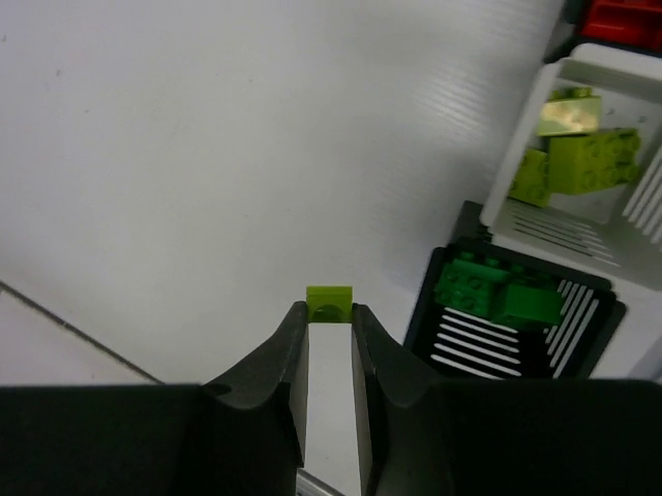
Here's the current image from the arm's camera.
How do point 506,38 and point 27,315 compare, which is closer to the camera? -> point 506,38
which one is more distant point 554,220 or point 113,295 -> point 113,295
Point 112,310 vs point 101,168, which is nearer the lens? -> point 101,168
Need depth of point 178,337 from the camera. I need it in centimetres. Number only. -> 42.8
Next, the distance between point 101,168 and point 112,310. I need it in centimetres. Number only. -> 16.0
For the log: distance between point 27,315 and point 178,337, in centimetres? Number only. -> 23.3
how far is point 506,38 from point 113,295 in real life
I need it in centimetres. Number only. -> 43.8
